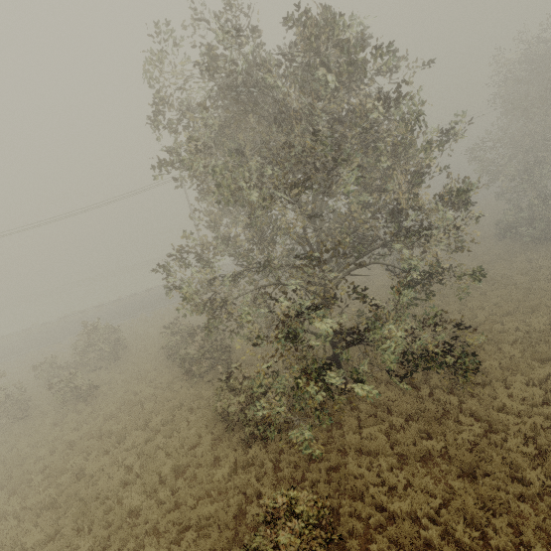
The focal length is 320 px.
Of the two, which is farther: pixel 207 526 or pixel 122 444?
pixel 122 444

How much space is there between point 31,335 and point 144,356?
72.1 feet

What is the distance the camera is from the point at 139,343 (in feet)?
80.2

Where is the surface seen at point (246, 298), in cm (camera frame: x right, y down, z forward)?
(-113, 88, 1219)

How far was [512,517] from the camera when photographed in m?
8.16

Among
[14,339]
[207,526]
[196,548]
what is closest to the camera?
[196,548]

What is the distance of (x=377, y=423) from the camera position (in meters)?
11.8

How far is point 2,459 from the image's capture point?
14997mm

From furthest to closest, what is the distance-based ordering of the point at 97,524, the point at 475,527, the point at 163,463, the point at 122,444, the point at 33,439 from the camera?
the point at 33,439 → the point at 122,444 → the point at 163,463 → the point at 97,524 → the point at 475,527

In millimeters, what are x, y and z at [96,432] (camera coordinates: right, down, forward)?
(-8664, 7579, 15024)

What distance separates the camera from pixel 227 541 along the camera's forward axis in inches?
359

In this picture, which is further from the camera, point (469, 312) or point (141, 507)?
point (469, 312)

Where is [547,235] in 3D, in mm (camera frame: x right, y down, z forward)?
(20085, -2938, 24208)

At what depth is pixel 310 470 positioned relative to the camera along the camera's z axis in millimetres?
10882

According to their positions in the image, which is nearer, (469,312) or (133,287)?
(469,312)

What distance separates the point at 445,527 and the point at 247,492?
5709 mm

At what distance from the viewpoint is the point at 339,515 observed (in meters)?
9.29

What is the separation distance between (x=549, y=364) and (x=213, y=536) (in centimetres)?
1327

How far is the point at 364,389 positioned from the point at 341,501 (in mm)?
3638

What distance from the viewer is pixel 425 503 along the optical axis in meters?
8.69
